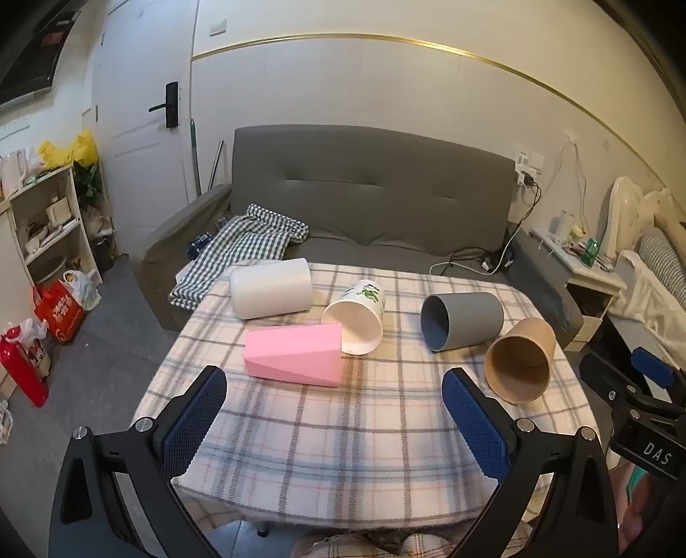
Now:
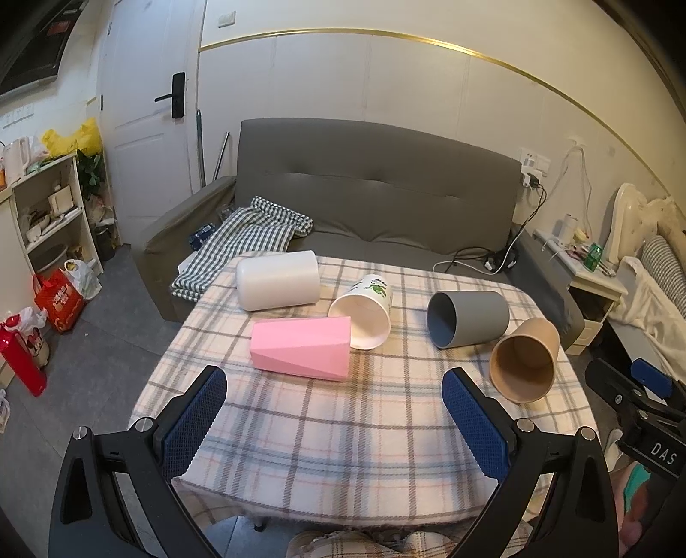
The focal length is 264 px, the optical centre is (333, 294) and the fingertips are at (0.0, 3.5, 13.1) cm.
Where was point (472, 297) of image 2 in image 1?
[465, 299]
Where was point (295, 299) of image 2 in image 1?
[289, 306]
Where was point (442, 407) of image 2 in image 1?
[437, 409]
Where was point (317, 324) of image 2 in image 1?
[309, 331]
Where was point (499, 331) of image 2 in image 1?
[494, 331]
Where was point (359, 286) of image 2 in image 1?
[351, 292]
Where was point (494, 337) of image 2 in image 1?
[489, 338]
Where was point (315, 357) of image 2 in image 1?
[308, 364]
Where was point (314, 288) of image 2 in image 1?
[306, 295]
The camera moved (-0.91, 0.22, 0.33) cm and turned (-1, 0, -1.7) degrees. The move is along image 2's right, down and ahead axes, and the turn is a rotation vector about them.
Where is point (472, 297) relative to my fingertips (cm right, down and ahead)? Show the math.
Match in image 1: (465, 299)
Lens distortion: too large to triangulate
Depth by eye: about 28.9 cm
Right of the camera: about 16.8 cm
Down from the camera: about 0.4 cm
From the fingertips = (right, down, depth) - fingertips = (16.8, 0.4, 28.9) - (0.0, 3.5, 13.1) = (16.8, -3.1, 15.8) cm
Between the fingers? no
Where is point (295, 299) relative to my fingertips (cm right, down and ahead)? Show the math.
Match in image 1: (289, 306)
Lens distortion: small
With the camera's turn undone = (289, 306) rotated by (1, 0, 1.7) degrees = (289, 300)
Disparity in x = 289 - 295 = -6 px, too small to triangulate
Depth by eye: about 32.7 cm
Right of the camera = (x - centre x) * depth / focal length = (295 - 333) * 32.7 / 264 = -4.7 cm
Down from the camera = (y - centre y) * depth / focal length = (299 - 294) * 32.7 / 264 = 0.6 cm
From the fingertips = (right, down, depth) - fingertips = (-4.7, 0.6, 32.7) - (0.0, 3.5, 13.1) = (-4.7, -2.9, 19.6) cm
Between the fingers? no
